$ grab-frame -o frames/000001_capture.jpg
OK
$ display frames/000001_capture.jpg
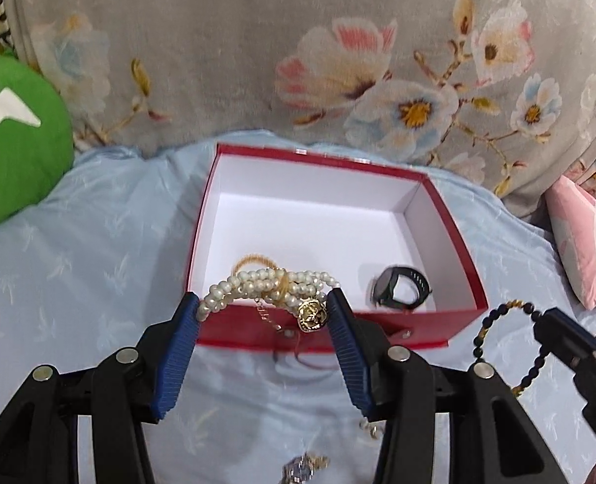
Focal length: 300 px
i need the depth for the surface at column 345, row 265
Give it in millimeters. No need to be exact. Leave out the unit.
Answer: 413
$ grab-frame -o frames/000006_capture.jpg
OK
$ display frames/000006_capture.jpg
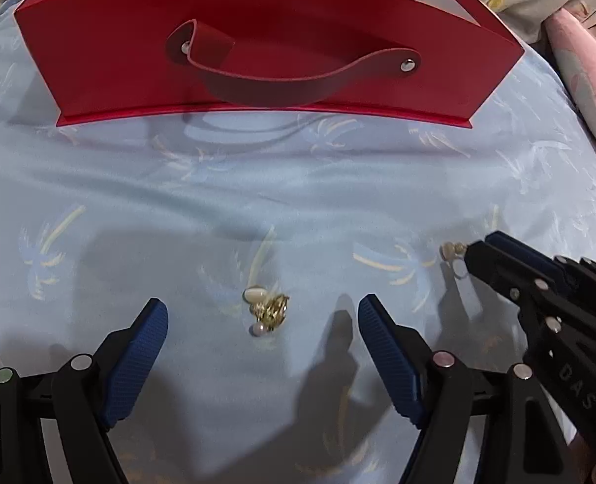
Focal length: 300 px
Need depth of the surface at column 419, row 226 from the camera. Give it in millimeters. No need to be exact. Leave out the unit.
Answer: 165
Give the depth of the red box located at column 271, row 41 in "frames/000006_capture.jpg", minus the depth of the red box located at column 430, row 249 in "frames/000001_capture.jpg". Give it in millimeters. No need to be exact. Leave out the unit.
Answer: -296
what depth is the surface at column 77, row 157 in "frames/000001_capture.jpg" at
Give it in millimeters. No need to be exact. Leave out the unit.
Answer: 456
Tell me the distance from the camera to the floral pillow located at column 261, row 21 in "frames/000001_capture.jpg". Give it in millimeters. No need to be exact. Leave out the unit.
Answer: 338
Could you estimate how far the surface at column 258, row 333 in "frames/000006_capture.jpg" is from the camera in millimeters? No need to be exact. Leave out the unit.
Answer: 123
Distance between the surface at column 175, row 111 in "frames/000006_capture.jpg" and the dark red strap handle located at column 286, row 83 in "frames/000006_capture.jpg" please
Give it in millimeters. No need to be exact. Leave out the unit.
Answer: 83
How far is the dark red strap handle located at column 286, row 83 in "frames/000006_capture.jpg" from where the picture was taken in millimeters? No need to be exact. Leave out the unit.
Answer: 123
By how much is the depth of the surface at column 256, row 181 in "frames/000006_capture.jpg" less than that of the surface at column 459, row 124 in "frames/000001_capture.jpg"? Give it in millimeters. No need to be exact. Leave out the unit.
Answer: 366
